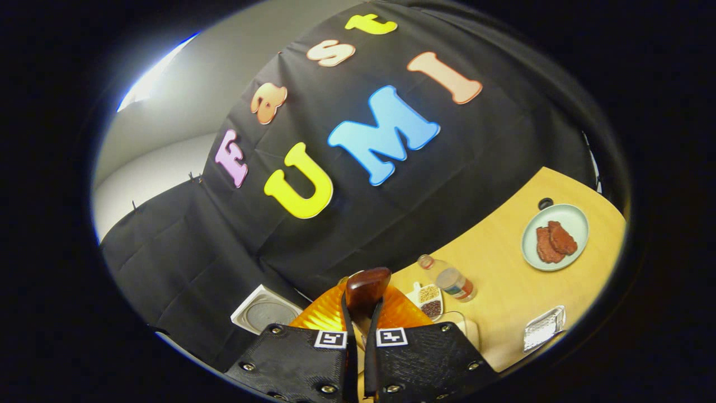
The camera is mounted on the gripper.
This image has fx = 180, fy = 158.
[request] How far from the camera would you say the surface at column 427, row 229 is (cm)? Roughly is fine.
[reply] 68
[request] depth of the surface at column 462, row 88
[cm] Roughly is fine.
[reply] 44
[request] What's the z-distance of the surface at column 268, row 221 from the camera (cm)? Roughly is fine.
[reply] 85
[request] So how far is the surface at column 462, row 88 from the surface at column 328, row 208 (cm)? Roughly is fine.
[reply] 79
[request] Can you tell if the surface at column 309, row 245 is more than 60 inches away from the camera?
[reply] no
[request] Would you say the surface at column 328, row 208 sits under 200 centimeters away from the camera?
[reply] yes
